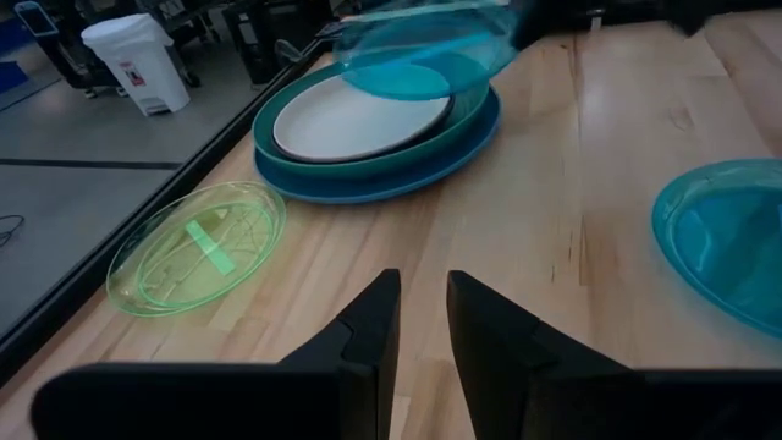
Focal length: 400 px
How far ahead, along the approach direction, is the blue plate located at [306, 188] from the gripper fingers, in cm? Looks like 24.5 cm.
Determine if the blue plate located at [306, 188] is positioned left of the end effector. Answer yes or no. yes
